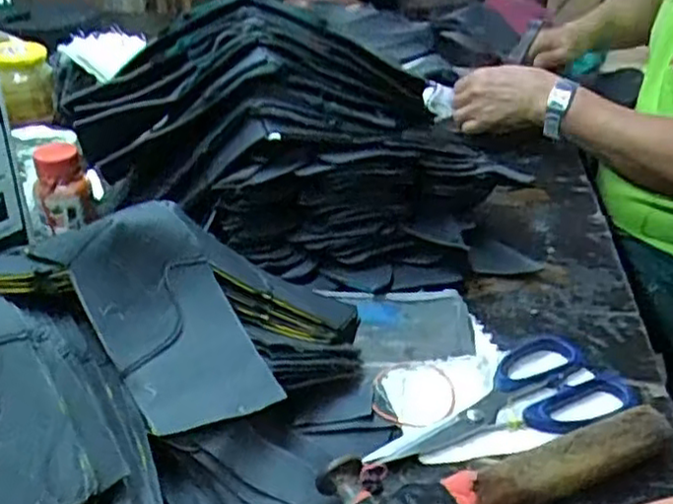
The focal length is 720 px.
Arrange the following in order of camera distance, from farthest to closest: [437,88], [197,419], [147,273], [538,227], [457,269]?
[437,88]
[538,227]
[457,269]
[147,273]
[197,419]

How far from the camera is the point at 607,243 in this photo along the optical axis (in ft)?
2.306

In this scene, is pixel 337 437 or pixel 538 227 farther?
pixel 538 227

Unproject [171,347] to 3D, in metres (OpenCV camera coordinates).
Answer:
(-0.104, 0.060, 0.455)

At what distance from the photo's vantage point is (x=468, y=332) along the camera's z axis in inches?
21.78

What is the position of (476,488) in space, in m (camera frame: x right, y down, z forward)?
(0.077, 0.131, 0.400)

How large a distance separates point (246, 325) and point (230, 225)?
0.171 meters

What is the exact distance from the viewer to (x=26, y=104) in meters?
0.829

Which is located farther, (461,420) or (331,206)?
(331,206)

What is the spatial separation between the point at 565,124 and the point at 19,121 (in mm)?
626

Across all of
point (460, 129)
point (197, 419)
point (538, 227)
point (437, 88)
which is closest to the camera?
point (197, 419)

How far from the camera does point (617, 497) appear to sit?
0.436 metres

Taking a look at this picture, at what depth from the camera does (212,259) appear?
0.492 meters

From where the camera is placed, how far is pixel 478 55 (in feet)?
4.121

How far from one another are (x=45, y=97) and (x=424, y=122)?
453mm

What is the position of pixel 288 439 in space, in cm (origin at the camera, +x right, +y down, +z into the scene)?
(-3.0, 11.7, 44.8)

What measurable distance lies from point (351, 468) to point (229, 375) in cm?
9.9

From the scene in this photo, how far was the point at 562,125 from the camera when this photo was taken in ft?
2.767

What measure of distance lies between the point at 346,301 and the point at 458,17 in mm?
876

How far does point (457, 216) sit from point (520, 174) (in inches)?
8.89

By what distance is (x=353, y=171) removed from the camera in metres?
0.641

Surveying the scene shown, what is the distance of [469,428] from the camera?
1.551ft

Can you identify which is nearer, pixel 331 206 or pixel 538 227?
pixel 331 206
